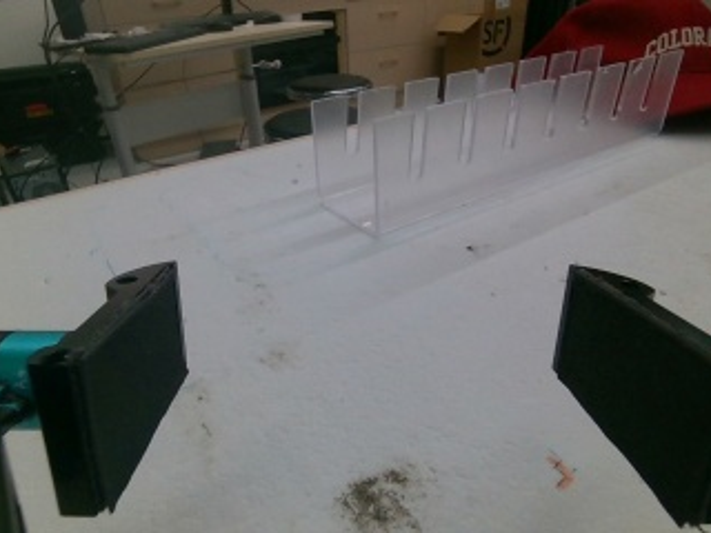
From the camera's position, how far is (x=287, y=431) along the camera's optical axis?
16.5cm

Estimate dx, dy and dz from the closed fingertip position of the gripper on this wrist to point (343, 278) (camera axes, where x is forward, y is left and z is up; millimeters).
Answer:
(133, 8, 1)

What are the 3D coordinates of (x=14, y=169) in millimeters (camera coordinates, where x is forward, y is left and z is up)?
(1409, 1053, 299)

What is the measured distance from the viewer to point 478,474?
0.151 m

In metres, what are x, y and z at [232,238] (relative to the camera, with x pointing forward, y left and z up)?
(0.290, 0.076, 0.017)

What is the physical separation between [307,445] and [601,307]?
0.348ft

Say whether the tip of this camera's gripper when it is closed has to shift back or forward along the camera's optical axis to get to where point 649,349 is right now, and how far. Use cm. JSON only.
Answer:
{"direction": "back", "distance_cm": 3.6}

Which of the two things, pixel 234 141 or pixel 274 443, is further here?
pixel 234 141

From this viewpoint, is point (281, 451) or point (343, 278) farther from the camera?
point (343, 278)

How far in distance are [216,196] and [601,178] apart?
0.895 feet

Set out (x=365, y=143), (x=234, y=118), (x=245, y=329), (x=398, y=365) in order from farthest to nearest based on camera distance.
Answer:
(x=234, y=118) → (x=365, y=143) → (x=245, y=329) → (x=398, y=365)

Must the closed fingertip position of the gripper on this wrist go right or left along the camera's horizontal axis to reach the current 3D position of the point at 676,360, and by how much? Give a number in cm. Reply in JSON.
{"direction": "right", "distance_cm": 4.4}

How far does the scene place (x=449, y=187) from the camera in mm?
301

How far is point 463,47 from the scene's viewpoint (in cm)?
300.8

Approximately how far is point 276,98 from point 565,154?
8.585ft

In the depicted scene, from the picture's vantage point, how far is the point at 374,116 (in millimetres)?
323

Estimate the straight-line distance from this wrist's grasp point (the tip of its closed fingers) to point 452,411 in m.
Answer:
0.079

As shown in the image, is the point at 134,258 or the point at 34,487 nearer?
the point at 34,487

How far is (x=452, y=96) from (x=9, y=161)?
165.2 centimetres

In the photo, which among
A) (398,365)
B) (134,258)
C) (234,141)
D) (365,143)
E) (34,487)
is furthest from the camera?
(234,141)

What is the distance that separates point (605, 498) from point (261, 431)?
107 millimetres

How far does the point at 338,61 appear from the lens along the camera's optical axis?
112.18 inches

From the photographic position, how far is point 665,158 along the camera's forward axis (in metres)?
0.376

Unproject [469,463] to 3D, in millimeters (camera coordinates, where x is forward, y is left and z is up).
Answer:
(154, -36, -62)

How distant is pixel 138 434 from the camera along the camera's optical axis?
0.079 m

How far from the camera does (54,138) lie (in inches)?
87.34

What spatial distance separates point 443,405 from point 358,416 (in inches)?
1.20
